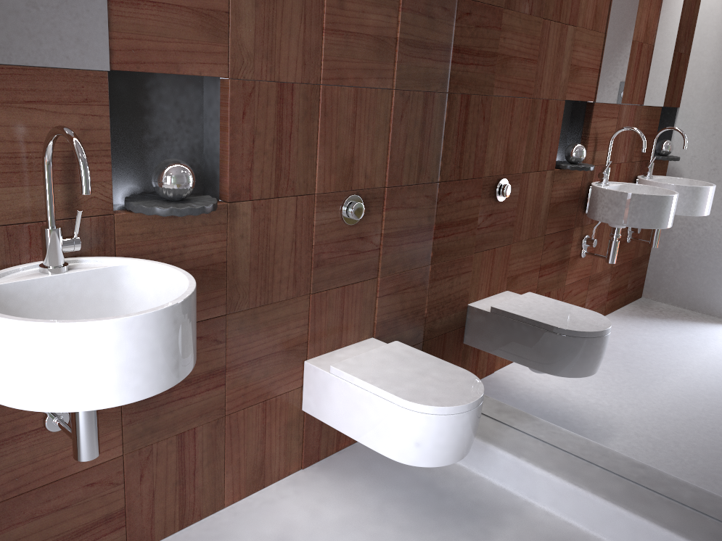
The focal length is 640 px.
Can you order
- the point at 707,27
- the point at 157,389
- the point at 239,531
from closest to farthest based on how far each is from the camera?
1. the point at 157,389
2. the point at 707,27
3. the point at 239,531

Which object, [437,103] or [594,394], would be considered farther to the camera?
[437,103]

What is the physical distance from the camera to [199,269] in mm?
1698

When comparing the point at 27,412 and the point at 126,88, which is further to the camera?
the point at 126,88

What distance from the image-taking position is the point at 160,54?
1.48 metres

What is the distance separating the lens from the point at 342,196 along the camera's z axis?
202 cm

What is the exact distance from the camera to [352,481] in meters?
2.16

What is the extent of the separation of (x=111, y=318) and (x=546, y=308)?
4.86 feet

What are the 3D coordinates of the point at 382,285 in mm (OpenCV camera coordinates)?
(74, 52, 2266)

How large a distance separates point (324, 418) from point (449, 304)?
68 centimetres

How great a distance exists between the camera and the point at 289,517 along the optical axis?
196 cm

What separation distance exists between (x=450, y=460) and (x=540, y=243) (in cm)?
77

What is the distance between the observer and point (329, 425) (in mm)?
2043

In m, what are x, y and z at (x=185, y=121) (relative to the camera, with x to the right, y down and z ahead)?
(-0.46, -0.39, 1.69)

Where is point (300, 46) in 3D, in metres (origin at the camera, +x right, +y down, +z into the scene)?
(-0.17, -0.61, 1.77)

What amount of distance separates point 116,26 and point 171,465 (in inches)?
45.0

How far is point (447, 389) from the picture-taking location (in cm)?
190

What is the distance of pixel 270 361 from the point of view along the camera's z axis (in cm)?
197

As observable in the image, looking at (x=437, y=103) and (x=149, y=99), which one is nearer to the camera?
(x=149, y=99)

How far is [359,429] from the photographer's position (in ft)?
6.39

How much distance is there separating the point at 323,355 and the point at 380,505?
0.51 metres

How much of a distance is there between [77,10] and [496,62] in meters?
1.32

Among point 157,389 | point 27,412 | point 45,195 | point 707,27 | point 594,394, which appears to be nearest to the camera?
point 157,389
